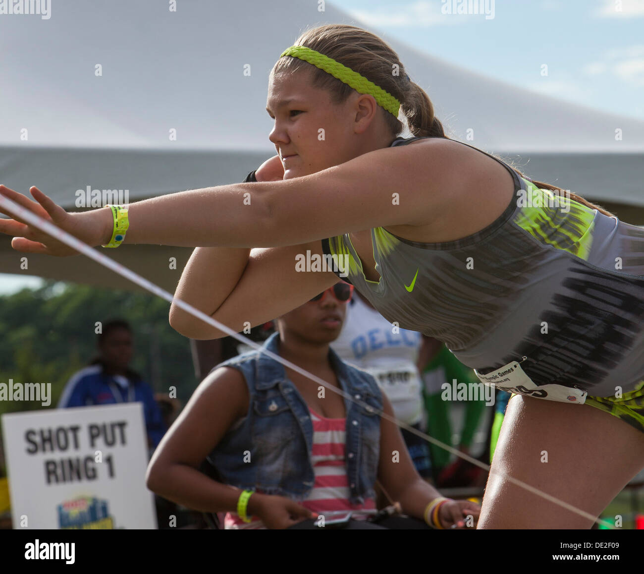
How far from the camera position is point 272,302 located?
1647 mm

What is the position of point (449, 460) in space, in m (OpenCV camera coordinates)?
(0.73, 1.00, 4.24)

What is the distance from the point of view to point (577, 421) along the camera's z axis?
4.46 feet

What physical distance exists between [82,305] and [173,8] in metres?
30.9

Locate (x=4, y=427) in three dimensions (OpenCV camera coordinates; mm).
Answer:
(-1655, 729, 3838)

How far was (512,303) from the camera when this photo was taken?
1.28 m

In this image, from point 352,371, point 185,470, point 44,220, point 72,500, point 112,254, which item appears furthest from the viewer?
point 72,500

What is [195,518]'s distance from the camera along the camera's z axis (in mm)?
2654

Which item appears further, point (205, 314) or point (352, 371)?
point (352, 371)

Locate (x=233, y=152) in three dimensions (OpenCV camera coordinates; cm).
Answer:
(-33, -50, 276)

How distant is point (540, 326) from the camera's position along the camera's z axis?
129cm

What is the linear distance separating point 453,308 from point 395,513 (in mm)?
1176

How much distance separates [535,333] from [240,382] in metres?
1.11

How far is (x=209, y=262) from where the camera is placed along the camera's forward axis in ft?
5.12

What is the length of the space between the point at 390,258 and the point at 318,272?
14.9 inches

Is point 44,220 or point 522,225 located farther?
point 522,225

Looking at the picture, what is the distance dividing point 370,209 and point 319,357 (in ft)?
4.62

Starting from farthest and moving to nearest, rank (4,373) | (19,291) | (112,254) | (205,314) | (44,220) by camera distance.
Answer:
(19,291) > (4,373) > (112,254) > (205,314) > (44,220)

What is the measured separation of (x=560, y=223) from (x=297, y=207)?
0.50m

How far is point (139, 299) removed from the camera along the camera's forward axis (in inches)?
1169

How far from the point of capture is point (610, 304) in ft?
4.18

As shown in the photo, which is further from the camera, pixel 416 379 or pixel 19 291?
pixel 19 291

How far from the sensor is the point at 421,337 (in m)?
4.14
